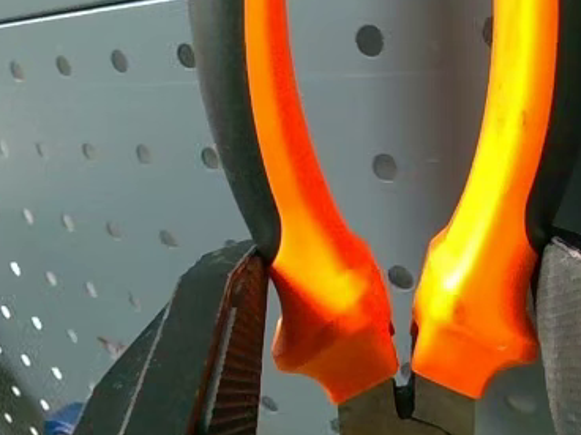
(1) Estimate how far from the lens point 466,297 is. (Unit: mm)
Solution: 85 millimeters.
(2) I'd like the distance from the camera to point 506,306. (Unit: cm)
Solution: 8.6 centimeters.
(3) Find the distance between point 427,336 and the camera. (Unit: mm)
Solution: 89 millimeters.
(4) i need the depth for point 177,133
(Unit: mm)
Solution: 169 millimeters.
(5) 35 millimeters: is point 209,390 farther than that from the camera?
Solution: Yep.
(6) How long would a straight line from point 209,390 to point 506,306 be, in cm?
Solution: 4.4 centimeters.
